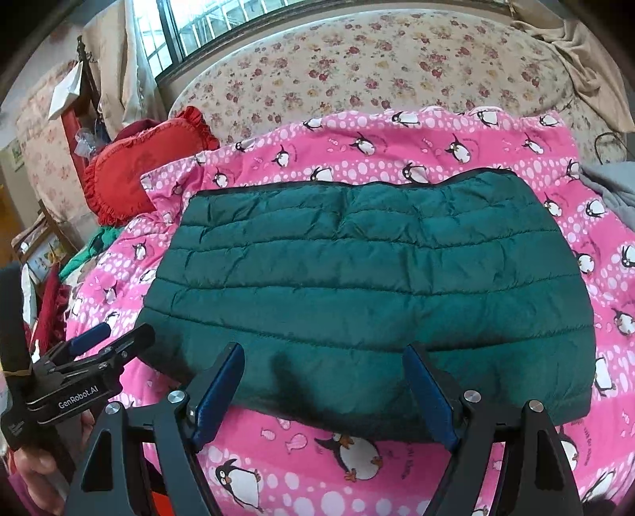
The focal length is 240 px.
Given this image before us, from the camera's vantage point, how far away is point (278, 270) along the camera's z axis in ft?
0.615

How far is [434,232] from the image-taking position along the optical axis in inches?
7.41

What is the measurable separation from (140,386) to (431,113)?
2.151 ft

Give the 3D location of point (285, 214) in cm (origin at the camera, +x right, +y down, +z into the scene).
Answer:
(-3.1, -6.2, 22.0)

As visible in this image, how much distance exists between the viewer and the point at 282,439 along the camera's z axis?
0.174 meters

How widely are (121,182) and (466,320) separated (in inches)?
31.45

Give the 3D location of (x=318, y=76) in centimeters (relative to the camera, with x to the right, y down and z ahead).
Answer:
(-0.2, -47.5, 42.1)

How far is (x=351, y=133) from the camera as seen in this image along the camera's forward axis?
422 mm

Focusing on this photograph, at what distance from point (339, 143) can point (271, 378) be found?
46.5 cm

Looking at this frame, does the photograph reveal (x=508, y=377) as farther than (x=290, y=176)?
No

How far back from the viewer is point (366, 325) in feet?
0.489

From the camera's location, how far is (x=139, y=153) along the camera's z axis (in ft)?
1.608

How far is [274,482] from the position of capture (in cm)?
14.9

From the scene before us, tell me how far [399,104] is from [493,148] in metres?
0.210

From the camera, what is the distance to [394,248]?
0.580ft

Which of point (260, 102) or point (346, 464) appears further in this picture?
point (260, 102)

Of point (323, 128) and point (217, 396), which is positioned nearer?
point (217, 396)

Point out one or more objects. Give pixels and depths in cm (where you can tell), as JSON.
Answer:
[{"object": "window", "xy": [222, 24]}, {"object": "pink blanket", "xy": [436, 134], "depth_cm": 36.1}]
